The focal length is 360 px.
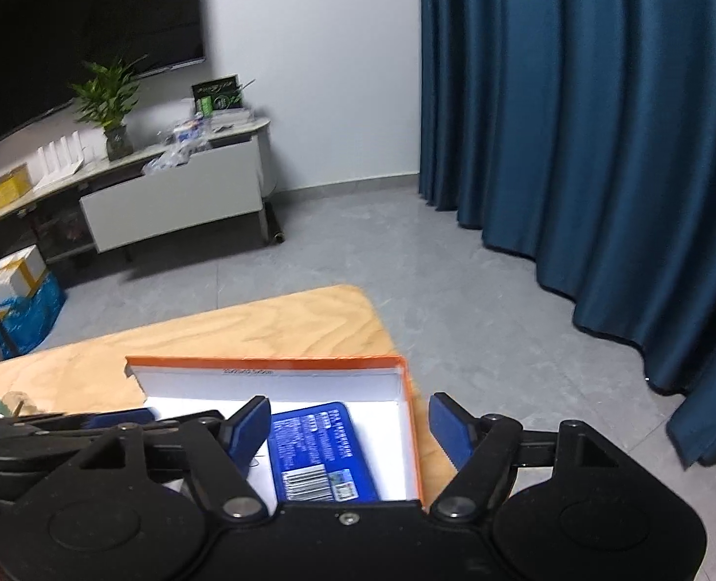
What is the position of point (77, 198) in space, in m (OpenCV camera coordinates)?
(-1.007, -0.356, 1.011)

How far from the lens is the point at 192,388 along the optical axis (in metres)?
0.270

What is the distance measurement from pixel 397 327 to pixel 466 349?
188mm

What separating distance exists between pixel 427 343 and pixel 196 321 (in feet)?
2.088

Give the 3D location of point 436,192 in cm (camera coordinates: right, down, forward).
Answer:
(33.8, -42.5, 152.2)

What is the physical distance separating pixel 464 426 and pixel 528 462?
0.022m

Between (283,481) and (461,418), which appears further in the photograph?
(283,481)

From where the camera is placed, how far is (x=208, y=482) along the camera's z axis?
0.061 m

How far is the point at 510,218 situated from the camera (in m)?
1.164

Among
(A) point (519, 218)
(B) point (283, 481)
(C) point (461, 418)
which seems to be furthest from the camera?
(A) point (519, 218)

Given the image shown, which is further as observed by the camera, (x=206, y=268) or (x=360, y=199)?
(x=360, y=199)

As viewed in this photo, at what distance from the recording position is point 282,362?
254 millimetres

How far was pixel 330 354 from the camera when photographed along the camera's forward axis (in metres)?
0.330

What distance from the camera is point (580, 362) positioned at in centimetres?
79.8

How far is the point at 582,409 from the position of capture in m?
0.684

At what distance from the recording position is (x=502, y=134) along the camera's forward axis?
1050 mm

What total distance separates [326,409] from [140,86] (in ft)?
5.121

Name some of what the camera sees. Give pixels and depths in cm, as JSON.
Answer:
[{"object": "blue case", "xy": [320, 453], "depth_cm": 20.4}, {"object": "orange-rimmed white box", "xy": [269, 362], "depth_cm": 25.5}]
